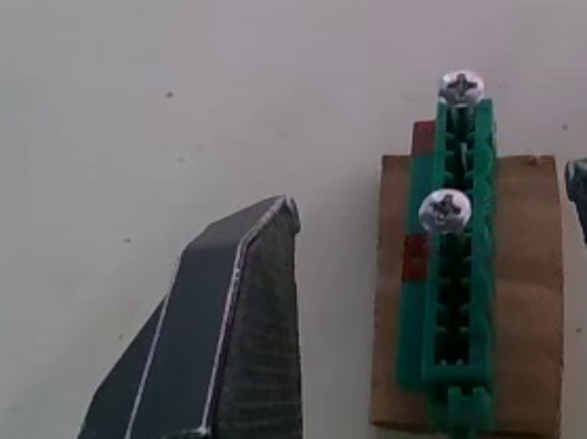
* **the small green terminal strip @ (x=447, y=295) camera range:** 10.0 centimeters
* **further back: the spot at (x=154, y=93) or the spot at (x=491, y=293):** the spot at (x=154, y=93)
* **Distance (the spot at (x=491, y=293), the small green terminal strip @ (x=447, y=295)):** 0.6 centimeters
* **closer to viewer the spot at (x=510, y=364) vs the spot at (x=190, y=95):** the spot at (x=510, y=364)
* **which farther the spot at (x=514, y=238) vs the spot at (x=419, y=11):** the spot at (x=419, y=11)
